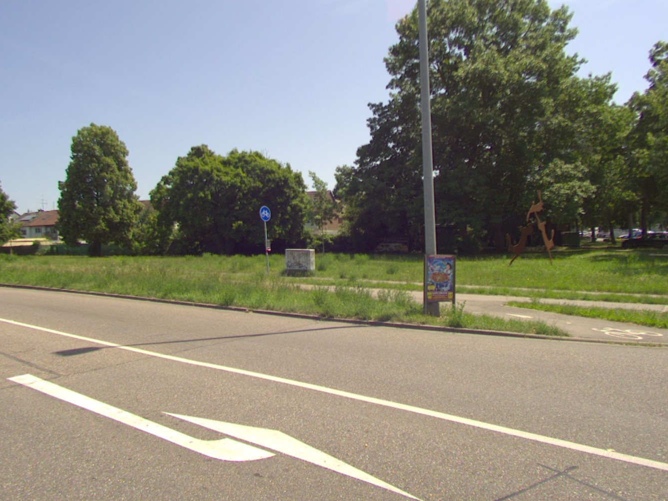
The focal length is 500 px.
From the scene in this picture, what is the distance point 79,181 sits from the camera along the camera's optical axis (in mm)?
53475

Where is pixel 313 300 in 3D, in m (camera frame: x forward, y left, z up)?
(12.26, 0.51, -1.18)

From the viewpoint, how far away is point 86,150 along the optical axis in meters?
53.0

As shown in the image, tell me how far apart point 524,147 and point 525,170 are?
3.03m

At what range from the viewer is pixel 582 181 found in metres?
35.8

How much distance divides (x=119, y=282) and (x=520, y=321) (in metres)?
15.1

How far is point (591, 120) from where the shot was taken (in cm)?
3627

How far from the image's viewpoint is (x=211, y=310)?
465 inches

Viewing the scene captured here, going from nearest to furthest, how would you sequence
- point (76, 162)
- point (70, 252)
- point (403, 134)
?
point (403, 134) < point (76, 162) < point (70, 252)

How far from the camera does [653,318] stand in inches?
384

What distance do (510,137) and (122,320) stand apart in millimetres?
35535

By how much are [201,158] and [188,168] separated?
29.2 ft

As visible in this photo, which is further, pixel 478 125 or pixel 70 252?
pixel 70 252

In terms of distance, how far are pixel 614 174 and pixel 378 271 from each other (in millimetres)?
27085

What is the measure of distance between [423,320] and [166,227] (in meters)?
45.2

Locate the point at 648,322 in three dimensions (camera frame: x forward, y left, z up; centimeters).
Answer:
(919, -546, -121)

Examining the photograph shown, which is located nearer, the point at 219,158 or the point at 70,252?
the point at 219,158

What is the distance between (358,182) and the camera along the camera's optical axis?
40185mm

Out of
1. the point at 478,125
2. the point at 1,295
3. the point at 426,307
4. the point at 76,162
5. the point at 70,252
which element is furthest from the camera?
the point at 70,252

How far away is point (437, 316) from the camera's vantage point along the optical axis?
371 inches

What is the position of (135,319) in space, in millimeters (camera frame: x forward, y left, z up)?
(10480, 4255, -1428)

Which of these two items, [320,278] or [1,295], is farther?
[320,278]

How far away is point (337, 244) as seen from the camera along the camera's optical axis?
53745 mm
